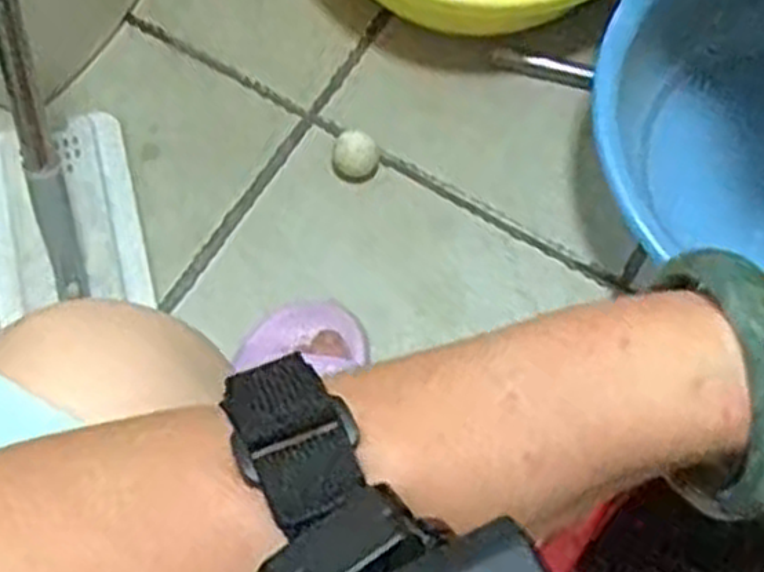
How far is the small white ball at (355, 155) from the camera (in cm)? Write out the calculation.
Opposite edges: (355, 129), (355, 181)
Actual size ≈ 4.3 cm
Size in the image = 181 − 129 = 52 px
Focal length ≈ 1030 px
Depth = focal length × actual size / size in the image = 1030 × 4.3 / 52 = 85.2 cm
